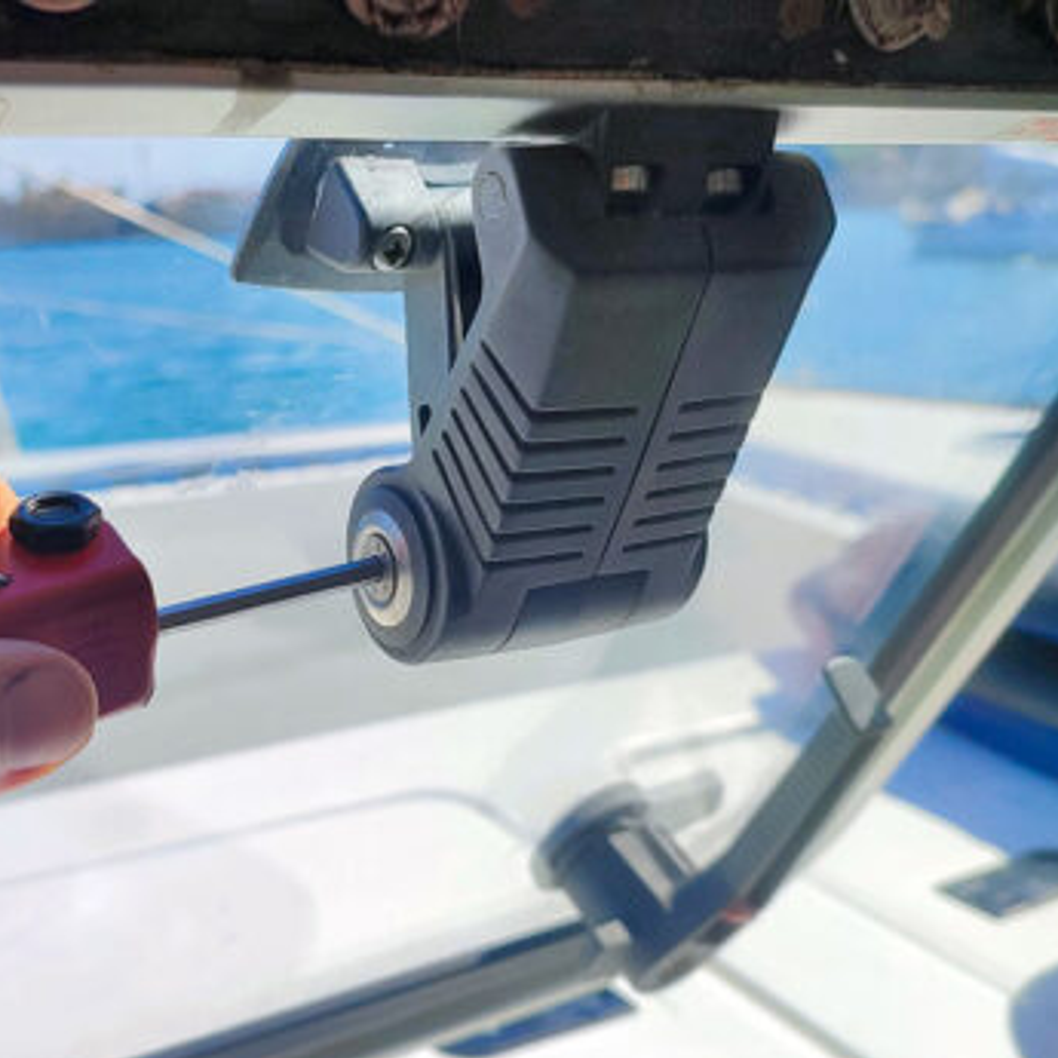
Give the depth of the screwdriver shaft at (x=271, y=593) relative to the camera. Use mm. About 326 mm
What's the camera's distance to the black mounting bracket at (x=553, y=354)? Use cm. About 29.3 cm
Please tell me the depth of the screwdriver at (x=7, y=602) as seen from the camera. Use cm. About 28.1 cm
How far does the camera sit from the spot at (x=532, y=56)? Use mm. About 270 mm
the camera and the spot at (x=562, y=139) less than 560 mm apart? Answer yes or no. Yes
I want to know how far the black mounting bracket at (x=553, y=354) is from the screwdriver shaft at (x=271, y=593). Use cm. About 7.5 cm
